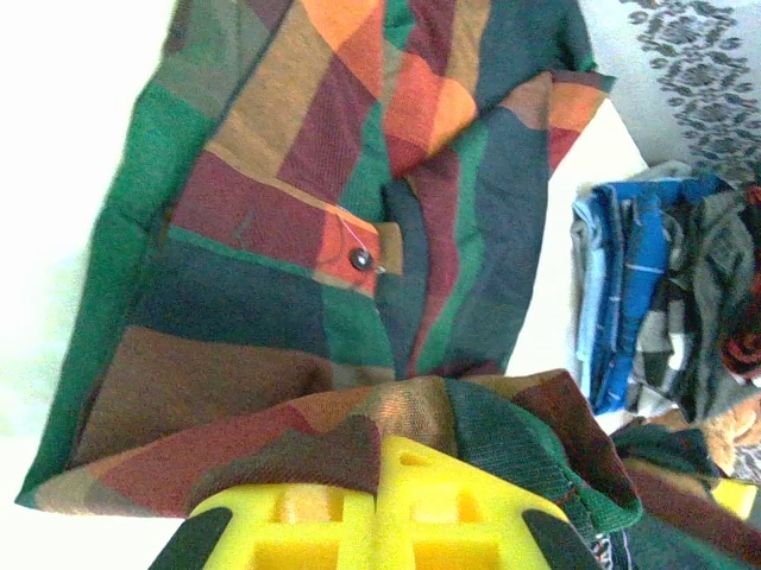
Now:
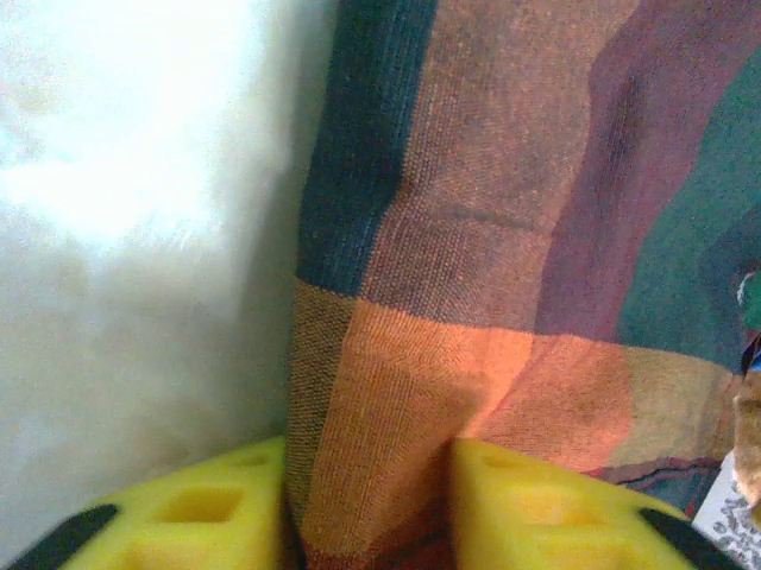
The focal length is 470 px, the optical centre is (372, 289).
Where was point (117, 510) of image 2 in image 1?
on the gripper
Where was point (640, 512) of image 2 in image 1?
on the gripper
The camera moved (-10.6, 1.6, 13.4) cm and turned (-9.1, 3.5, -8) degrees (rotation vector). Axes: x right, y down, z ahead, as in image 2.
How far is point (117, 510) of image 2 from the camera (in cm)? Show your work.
Same point in image 1: it moves with the camera, so can't triangulate
Depth by eye ≈ 6.3 cm
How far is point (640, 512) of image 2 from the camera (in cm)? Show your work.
Same point in image 1: it moves with the camera, so can't triangulate
Depth by eye ≈ 6.3 cm
